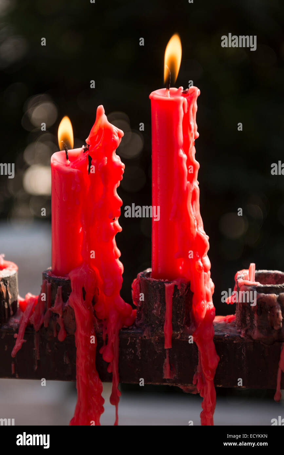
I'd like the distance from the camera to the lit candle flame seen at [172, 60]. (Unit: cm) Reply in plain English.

Relative to the camera, the lit candle flame seen at [172, 60] sits at a depth of 50.8 cm.

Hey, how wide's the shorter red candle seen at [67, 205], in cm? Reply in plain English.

From the image, the width of the shorter red candle seen at [67, 205] is estimated at 2.0 cm.

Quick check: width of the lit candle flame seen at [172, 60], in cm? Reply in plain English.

The breadth of the lit candle flame seen at [172, 60] is about 1.1 cm.

